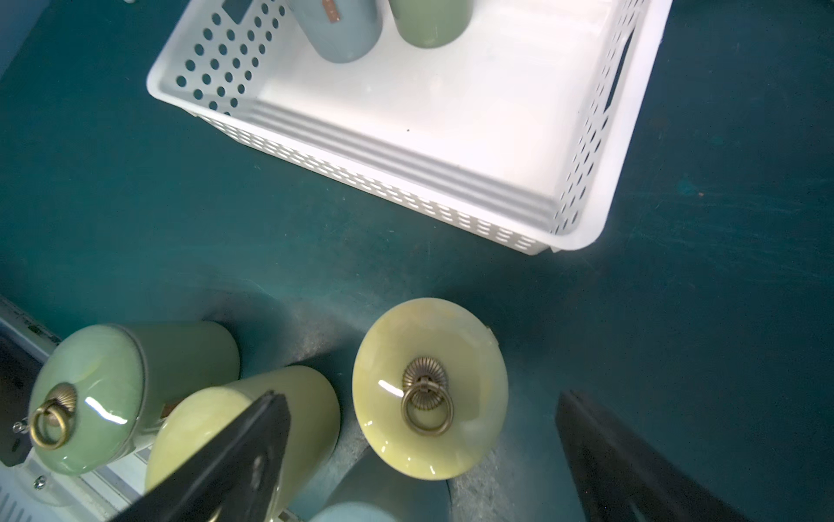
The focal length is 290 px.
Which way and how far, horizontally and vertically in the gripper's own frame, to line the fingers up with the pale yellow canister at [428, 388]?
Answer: You'd move 0.005 m right and 0.029 m down.
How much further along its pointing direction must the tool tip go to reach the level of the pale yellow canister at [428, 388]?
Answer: 0.035 m in the pointing direction.
